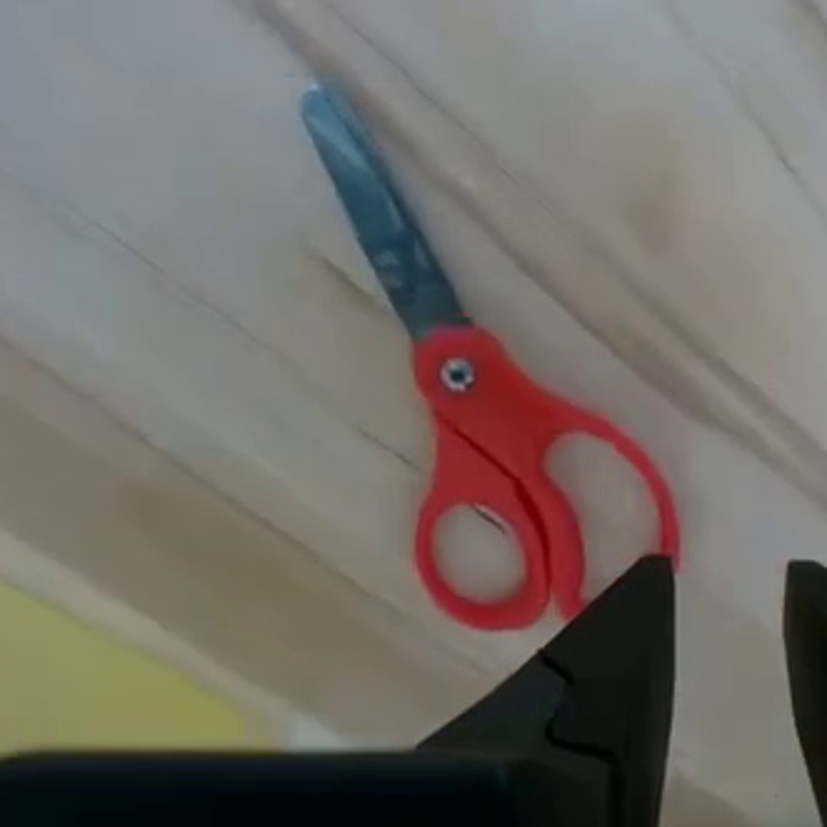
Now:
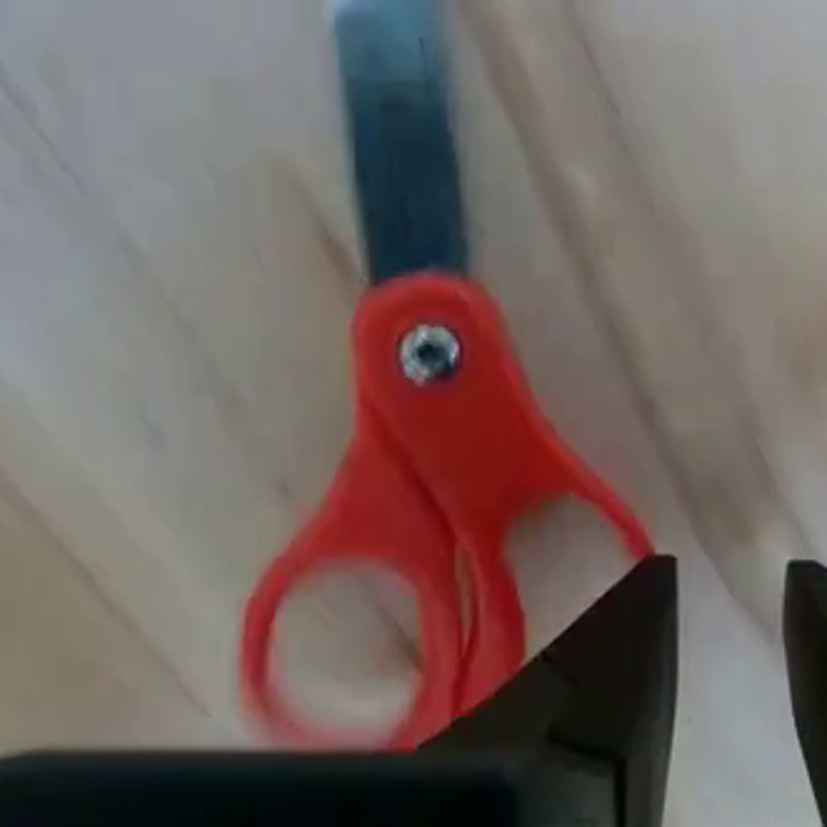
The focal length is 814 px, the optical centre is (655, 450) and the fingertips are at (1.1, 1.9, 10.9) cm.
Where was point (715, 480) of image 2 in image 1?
[643, 342]
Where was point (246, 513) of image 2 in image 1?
[376, 473]
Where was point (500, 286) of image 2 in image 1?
[484, 316]
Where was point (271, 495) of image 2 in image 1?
[384, 455]
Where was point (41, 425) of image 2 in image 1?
[234, 453]
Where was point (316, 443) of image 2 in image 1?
[401, 417]
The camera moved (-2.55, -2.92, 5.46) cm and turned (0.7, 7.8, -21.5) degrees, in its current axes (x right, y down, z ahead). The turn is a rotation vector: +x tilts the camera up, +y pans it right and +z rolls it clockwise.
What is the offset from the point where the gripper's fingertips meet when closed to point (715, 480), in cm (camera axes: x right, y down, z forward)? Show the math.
Same point in image 1: (643, 342)
Lens distortion: small
With the camera's turn undone = (643, 342) rotated by (-0.7, -7.8, 21.5) degrees = (573, 334)
Disparity in y = 334 - 480 = -146 px
Pixels from centre = 334 - 450 = -116 px
Depth = (focal length × move down - pixels from centre × move ahead) / disparity = (814 × (-2.92) - (-116) × 5.46) / (-146) = (-2376.88 - (-633.36)) / (-146) = -1743.52 / (-146) = 11.9 cm
Right of the camera = (x - centre x) × depth / focal length = (715 - 655) × 11.9 / 814 = 0.9 cm
Down from the camera = (y - centre y) × depth / focal length = (480 - 450) × 11.9 / 814 = 0.4 cm
Offset = (right, down, depth) - fingertips = (0.9, 0.4, 11.9) - (1.1, 1.9, 10.9) = (-0.2, -1.5, 1.0) cm
Is that point where the fingertips would close? no
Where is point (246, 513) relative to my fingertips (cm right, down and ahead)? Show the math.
Same point in image 1: (376, 473)
Lens distortion: small
With the camera's turn undone = (376, 473) rotated by (-0.7, -7.8, 21.5) degrees = (258, 353)
Disparity in y = 353 - 513 = -160 px
Pixels from centre = 353 - 450 = -97 px
Depth = (focal length × move down - pixels from centre × move ahead) / disparity = (814 × (-2.92) - (-97) × 5.46) / (-160) = (-2376.88 - (-529.62)) / (-160) = -1847.26 / (-160) = 11.5 cm
Right of the camera = (x - centre x) × depth / focal length = (246 - 655) × 11.5 / 814 = -5.8 cm
Down from the camera = (y - centre y) × depth / focal length = (513 - 450) × 11.5 / 814 = 0.9 cm
Offset = (right, down, depth) - fingertips = (-5.8, 0.9, 11.5) - (1.1, 1.9, 10.9) = (-6.9, -1.0, 0.6) cm
Is that point where the fingertips would close? no
